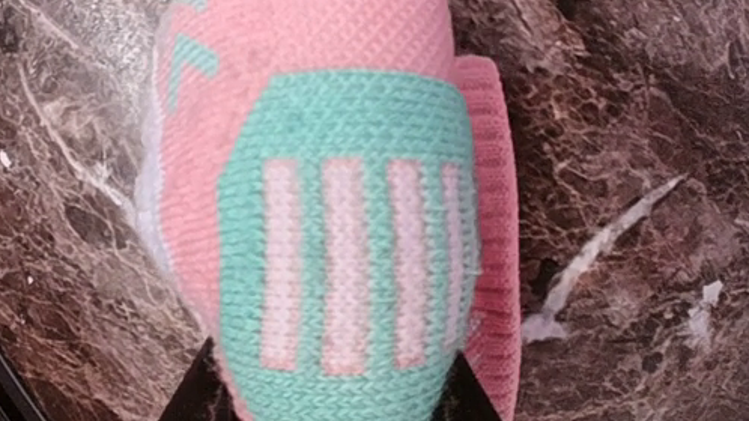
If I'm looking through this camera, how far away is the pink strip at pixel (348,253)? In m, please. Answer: Roughly 0.056 meters from the viewpoint.
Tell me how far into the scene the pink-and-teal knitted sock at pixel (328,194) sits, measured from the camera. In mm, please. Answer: The camera is 57 millimeters from the pink-and-teal knitted sock at pixel (328,194).
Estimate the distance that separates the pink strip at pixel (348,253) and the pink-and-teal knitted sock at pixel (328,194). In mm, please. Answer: Around 7 millimeters, point to point.
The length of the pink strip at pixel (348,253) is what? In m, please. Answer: That's around 0.024 meters.
